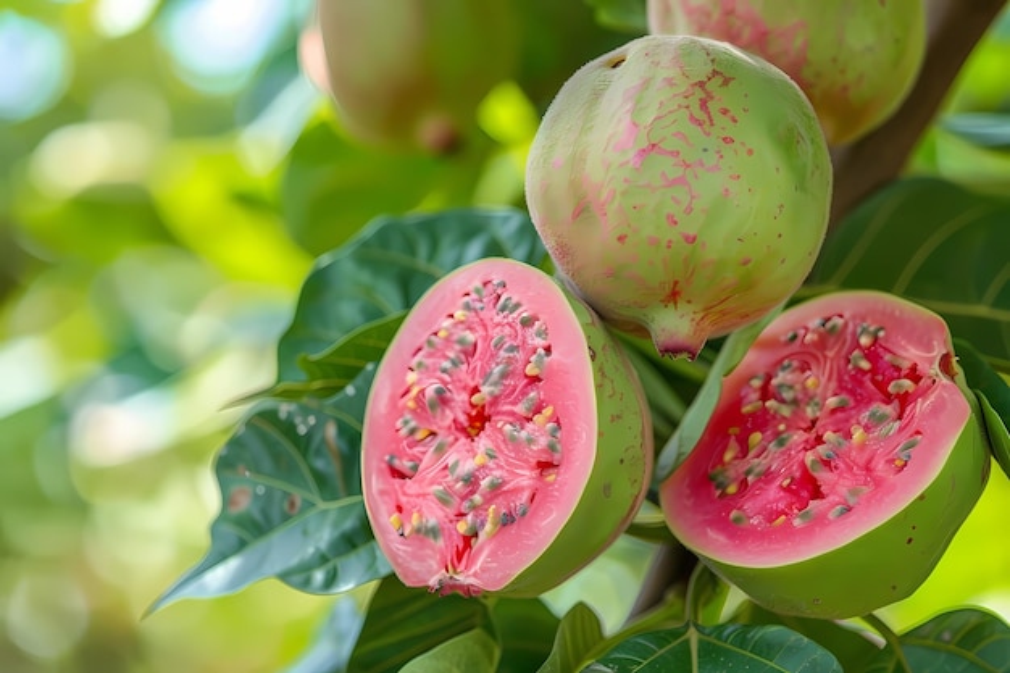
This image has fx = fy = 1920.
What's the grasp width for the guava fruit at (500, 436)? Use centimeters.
6.6 cm, roughly.
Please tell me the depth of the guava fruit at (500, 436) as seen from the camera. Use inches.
I'd estimate 17.4 in.
